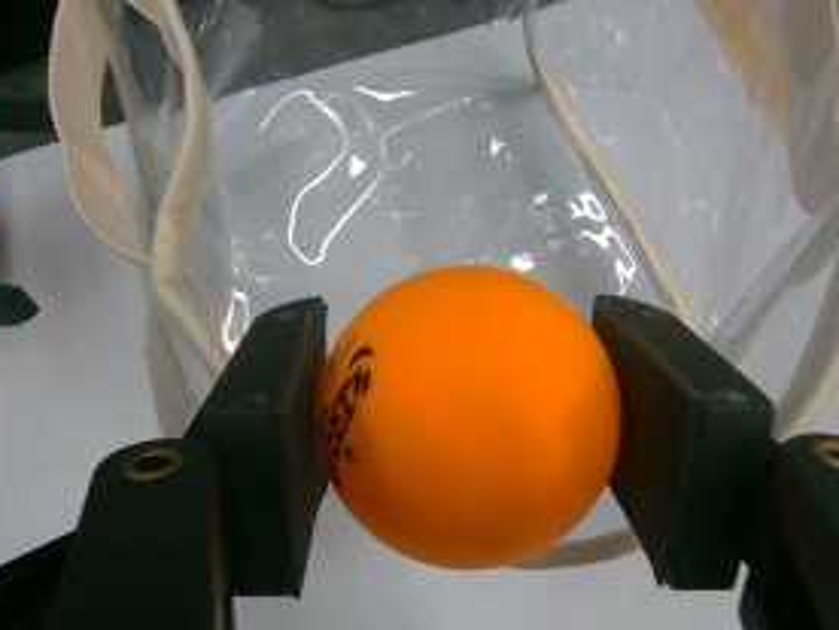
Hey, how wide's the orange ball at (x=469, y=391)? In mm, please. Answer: 41 mm
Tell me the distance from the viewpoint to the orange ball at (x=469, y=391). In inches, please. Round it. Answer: 3 in
